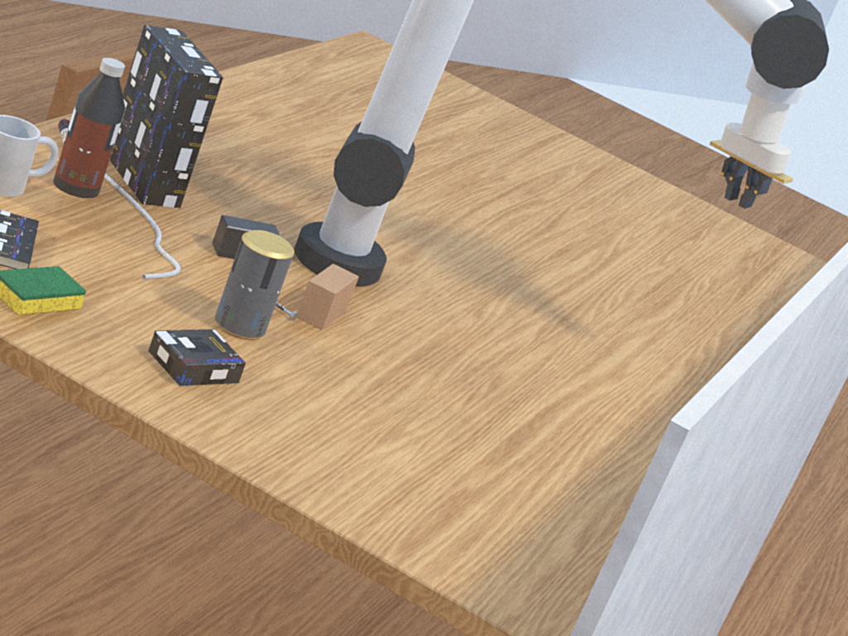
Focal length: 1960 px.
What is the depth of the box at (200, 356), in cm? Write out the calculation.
Actual span ≈ 9.9 cm
Edge pixels: (154, 358), (239, 356)
Span in the image = sqrt((239 - 154)^2 + (358 - 356)^2) = 85 px
Distance = focal length * actual span / span in the image = 1960 * 9.9 / 85 = 228.3 cm
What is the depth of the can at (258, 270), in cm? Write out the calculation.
Actual span ≈ 13.3 cm
Edge pixels: (236, 336), (272, 233)
Span in the image = sqrt((272 - 236)^2 + (336 - 233)^2) = 109 px
Distance = focal length * actual span / span in the image = 1960 * 13.3 / 109 = 239.2 cm
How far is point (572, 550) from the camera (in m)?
2.23
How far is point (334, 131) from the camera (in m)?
3.16
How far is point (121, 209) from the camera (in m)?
2.61
